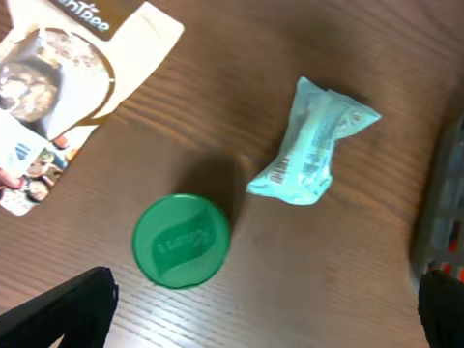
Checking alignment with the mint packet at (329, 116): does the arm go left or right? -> right
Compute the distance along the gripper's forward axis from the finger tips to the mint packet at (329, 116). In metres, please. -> about 0.192 metres
